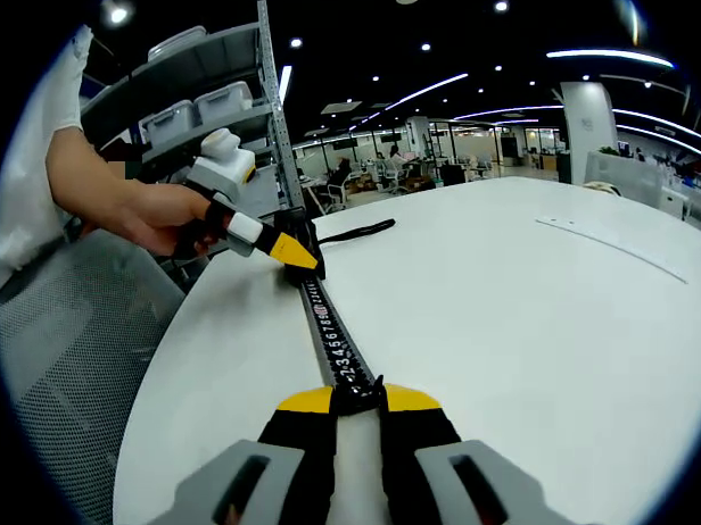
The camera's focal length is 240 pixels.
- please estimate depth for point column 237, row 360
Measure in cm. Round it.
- around 17 cm
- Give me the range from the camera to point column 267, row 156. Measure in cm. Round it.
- around 215 cm
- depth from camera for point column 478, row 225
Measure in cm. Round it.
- around 34 cm
